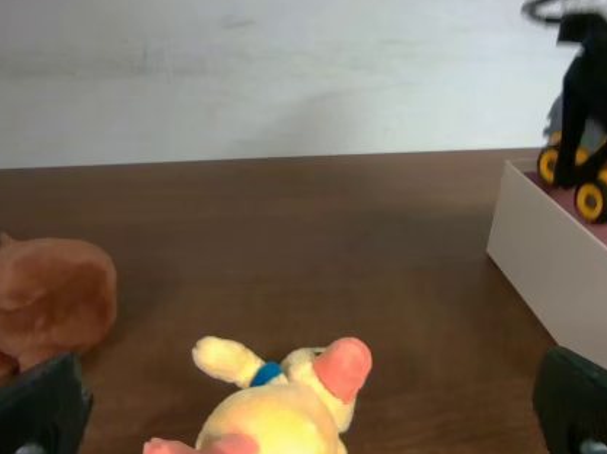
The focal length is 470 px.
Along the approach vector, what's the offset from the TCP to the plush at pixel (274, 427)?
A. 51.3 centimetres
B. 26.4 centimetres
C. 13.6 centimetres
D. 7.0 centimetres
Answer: D
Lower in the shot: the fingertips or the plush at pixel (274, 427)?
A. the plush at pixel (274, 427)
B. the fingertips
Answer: A
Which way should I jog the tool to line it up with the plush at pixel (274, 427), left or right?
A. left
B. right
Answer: A
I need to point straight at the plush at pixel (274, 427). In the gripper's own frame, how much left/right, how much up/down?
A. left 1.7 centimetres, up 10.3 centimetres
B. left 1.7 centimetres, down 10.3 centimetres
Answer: B
